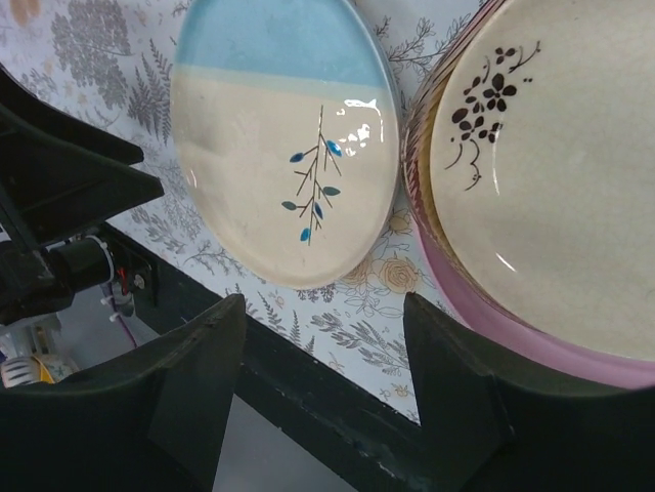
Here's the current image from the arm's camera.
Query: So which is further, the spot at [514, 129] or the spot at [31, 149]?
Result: The spot at [31, 149]
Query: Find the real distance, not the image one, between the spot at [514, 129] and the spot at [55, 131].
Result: Around 31.5 centimeters
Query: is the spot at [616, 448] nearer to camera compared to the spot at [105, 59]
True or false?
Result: True
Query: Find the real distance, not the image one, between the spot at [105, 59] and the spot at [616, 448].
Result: Around 48.5 centimeters
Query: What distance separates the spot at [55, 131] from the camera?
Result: Around 30.0 centimeters
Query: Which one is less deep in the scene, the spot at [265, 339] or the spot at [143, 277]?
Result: The spot at [265, 339]
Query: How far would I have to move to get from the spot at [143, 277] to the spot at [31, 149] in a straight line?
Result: Around 29.8 centimeters
